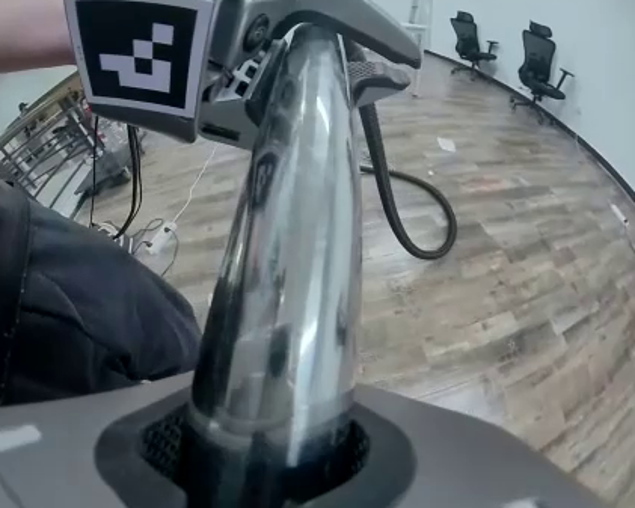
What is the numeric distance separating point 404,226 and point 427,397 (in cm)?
77.7

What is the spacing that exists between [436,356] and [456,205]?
34.07 inches

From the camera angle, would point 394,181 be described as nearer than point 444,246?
No

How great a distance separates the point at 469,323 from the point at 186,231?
148.4 cm

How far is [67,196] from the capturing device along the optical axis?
4.339ft

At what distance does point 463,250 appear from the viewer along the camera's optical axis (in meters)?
1.078

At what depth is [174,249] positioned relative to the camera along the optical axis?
3.569ft

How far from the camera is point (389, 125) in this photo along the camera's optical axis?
6.008 feet

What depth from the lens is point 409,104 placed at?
2.144m

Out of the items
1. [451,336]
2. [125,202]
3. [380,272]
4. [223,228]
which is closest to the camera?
[451,336]

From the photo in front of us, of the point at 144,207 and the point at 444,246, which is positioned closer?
the point at 444,246

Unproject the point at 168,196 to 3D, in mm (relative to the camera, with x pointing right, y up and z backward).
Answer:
(-1051, 428, -1370)

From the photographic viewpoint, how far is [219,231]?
3.805 ft

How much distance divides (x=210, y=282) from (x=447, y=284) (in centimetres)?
107.7

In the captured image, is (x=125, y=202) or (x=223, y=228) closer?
(x=223, y=228)

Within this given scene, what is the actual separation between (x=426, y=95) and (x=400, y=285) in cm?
258.9

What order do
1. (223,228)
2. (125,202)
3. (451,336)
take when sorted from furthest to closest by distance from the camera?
1. (125,202)
2. (223,228)
3. (451,336)

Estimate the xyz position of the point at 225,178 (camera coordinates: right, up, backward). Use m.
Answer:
(-0.622, 0.535, -1.443)

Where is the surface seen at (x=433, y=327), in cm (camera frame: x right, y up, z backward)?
(47.0, -28.6, -86.8)

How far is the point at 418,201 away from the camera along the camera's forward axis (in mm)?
1279

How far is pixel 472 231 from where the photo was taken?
1149 mm

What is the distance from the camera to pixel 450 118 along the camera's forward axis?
1974 millimetres

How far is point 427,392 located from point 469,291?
0.478m
